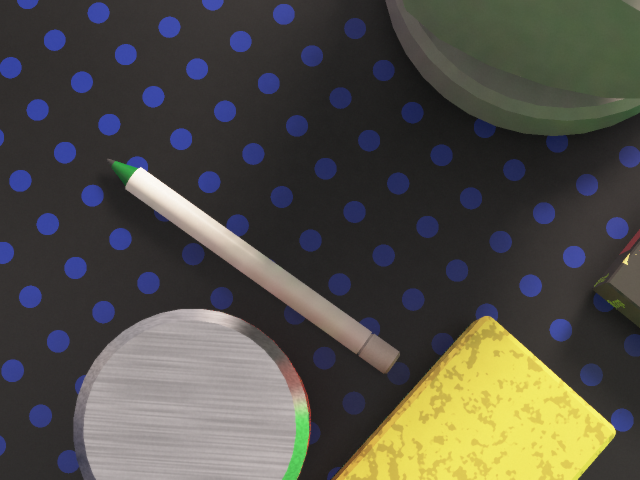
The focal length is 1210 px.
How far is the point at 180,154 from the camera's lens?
1.639ft

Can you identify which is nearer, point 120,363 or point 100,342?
point 120,363

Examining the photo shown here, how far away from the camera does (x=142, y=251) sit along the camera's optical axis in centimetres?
49.4

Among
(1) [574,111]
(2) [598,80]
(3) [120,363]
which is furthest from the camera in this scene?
(1) [574,111]

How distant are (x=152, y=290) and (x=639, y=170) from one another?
20.5 cm

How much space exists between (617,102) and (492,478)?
0.15 meters

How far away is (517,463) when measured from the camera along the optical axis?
0.45 m

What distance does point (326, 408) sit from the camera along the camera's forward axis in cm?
48.6

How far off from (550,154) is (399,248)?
7.4 cm

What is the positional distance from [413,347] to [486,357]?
0.148ft

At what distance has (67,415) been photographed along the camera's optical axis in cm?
48.5

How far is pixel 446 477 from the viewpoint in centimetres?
44.5

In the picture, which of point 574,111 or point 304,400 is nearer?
point 304,400

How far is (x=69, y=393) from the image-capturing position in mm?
487

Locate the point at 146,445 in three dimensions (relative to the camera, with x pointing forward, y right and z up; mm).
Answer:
(375, -54, -64)

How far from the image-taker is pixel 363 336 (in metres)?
0.48

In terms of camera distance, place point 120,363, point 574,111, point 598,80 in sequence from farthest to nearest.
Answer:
point 574,111
point 598,80
point 120,363

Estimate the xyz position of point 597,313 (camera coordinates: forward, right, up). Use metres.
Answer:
(0.491, 0.112, -0.030)

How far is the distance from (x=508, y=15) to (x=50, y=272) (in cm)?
21.2

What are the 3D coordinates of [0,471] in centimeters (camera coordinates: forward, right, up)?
(48.2, -12.7, -9.2)

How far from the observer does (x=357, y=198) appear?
0.50 metres

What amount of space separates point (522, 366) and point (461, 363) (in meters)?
0.02

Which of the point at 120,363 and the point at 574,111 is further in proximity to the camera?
the point at 574,111
